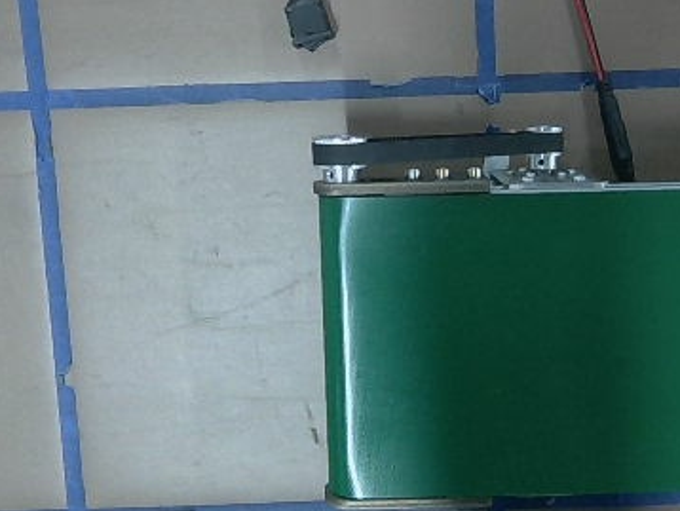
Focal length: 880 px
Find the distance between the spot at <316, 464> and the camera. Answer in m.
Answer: That's 0.512 m.
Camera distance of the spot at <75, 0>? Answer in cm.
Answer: Close to 46.4 cm.
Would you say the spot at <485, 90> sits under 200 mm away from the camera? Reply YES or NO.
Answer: NO.
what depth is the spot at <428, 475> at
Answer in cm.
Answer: 43.0 cm.
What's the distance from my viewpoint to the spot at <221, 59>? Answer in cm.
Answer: Roughly 46.7 cm.
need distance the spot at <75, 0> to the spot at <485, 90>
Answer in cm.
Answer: 22.1 cm
